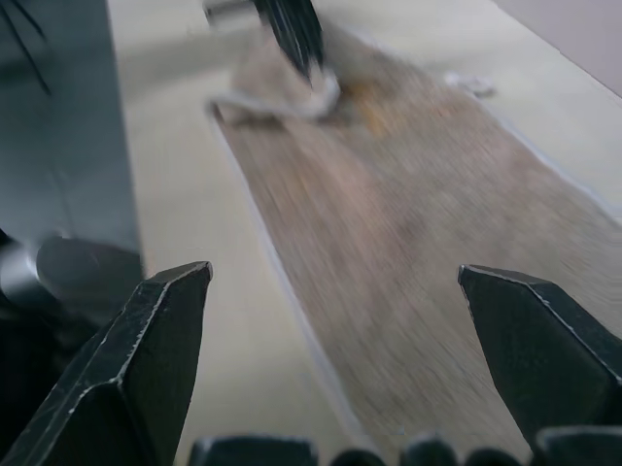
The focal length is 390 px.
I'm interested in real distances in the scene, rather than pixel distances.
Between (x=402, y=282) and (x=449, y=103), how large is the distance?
158 millimetres

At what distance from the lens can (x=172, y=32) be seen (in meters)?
0.373

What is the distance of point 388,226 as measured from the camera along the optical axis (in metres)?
0.228

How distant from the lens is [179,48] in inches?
14.07

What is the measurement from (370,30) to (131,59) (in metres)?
0.223

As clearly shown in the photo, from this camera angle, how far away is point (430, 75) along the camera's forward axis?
0.308 meters

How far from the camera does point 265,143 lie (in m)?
0.277

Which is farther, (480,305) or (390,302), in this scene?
(390,302)

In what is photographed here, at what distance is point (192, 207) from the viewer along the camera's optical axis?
25.2 centimetres

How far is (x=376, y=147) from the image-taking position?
0.264 metres

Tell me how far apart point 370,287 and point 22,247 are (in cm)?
32.5

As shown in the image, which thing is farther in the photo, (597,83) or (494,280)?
(597,83)

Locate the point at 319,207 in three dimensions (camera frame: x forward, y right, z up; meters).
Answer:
(0.242, 0.008, 0.016)

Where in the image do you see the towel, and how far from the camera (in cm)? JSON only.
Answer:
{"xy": [418, 233], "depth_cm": 22.4}

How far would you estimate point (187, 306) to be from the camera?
0.083 m

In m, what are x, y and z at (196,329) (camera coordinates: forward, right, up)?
(0.090, -0.026, -0.023)

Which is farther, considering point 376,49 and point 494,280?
point 376,49

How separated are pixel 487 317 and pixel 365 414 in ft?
0.354
